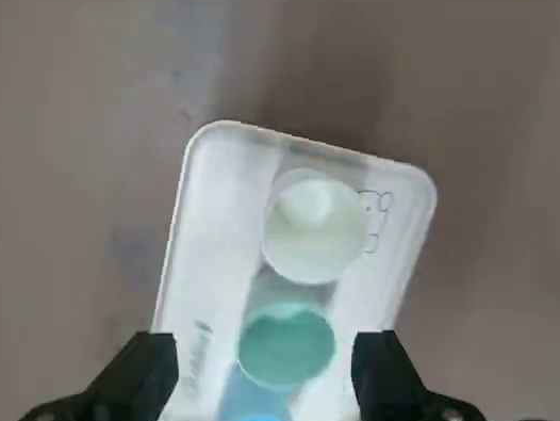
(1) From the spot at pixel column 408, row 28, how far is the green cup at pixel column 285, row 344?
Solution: Approx. 11.1 inches
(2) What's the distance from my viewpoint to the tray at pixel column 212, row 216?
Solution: Approx. 14.0 inches
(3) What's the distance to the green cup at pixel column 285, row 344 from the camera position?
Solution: Approx. 14.1 inches
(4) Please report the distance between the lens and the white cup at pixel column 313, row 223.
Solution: Approx. 14.5 inches
